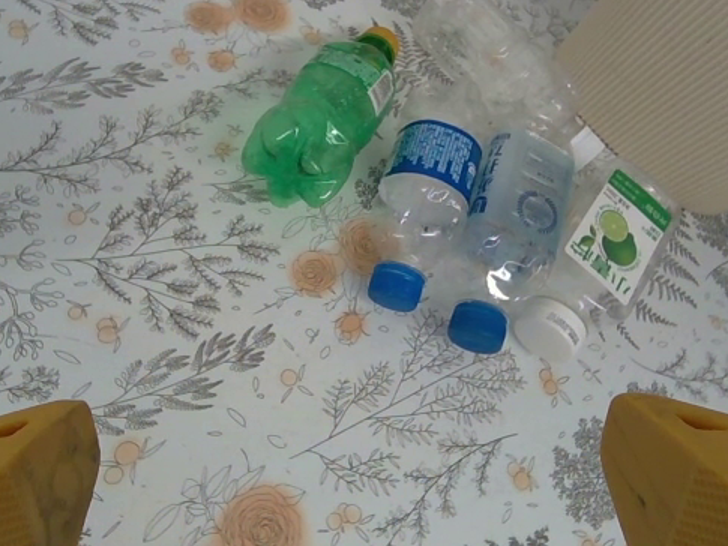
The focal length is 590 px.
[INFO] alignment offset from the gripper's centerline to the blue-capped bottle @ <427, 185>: 4.8cm right; 6.6cm down
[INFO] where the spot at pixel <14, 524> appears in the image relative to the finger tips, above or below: below
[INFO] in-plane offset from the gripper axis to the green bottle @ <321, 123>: 1.3cm left; 2.6cm down
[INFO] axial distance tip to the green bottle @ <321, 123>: 24.5cm
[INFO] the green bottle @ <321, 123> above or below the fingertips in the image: above
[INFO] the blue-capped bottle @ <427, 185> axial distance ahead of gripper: 25.2cm
